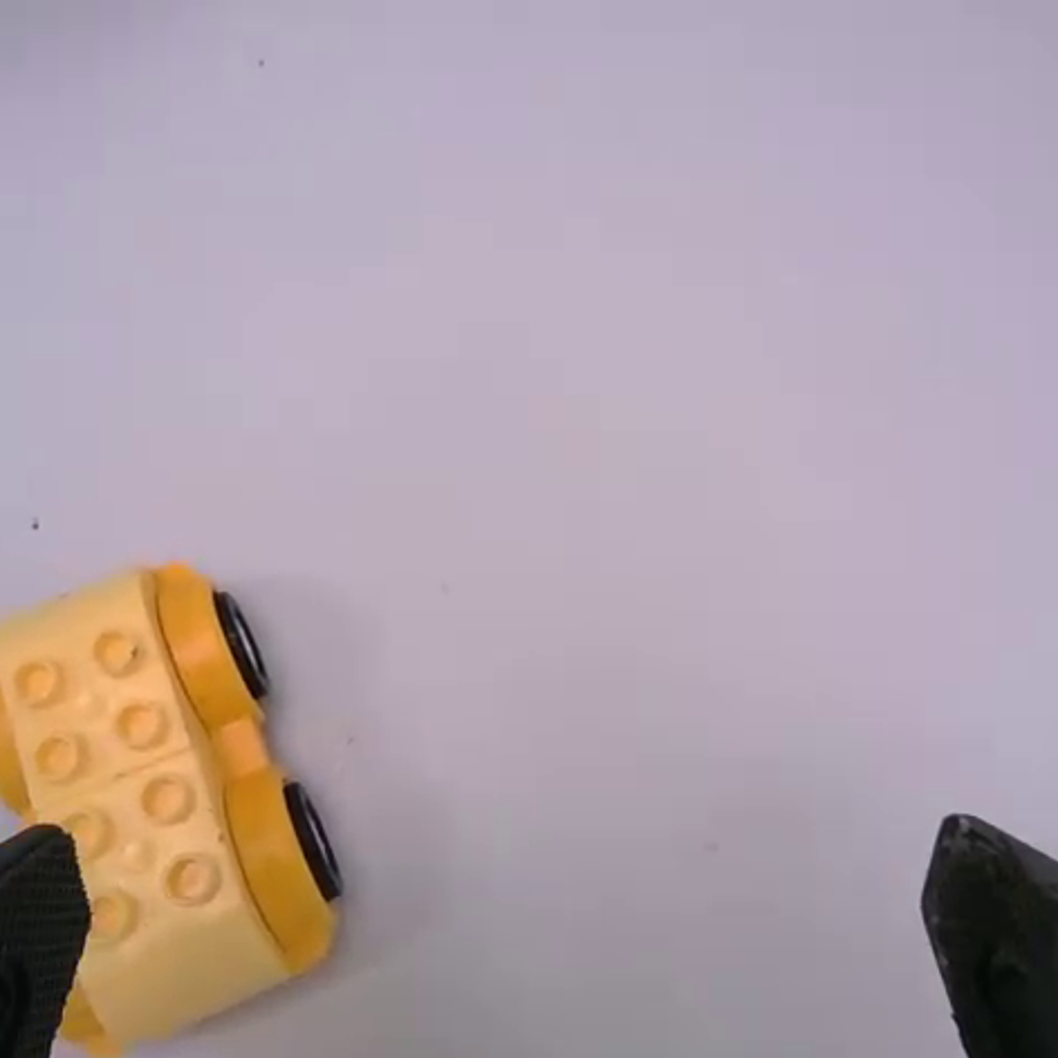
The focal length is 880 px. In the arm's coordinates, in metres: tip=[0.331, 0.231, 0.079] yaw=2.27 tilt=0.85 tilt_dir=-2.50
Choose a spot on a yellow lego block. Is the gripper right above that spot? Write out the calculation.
Yellow lego block: at (113, 716)
Going straight down, the gripper lands at: (470, 894)
Offset right in the picture ≈ -0.071 m
Offset up in the picture ≈ 0.032 m
Picture right, in the arm's axes = (cos(yaw), sin(yaw)) = (cos(2.27), sin(2.27)) = (-0.644, 0.765)
Picture up, in the arm's axes = (-sin(yaw), cos(yaw)) = (-0.765, -0.644)
Move = offset right * picture right + offset up * picture up = -0.071 * (-0.644, 0.765) + 0.032 * (-0.765, -0.644) = (0.021, -0.075) m
Goal = tip + move = (0.331, 0.231) + (0.021, -0.075) = (0.352, 0.156) m
Length of the move = sqrt(0.021^2 + (-0.075)^2) = 0.078 m
Lined up (within 0.02 m)? 0.078 >= 0.02, so no
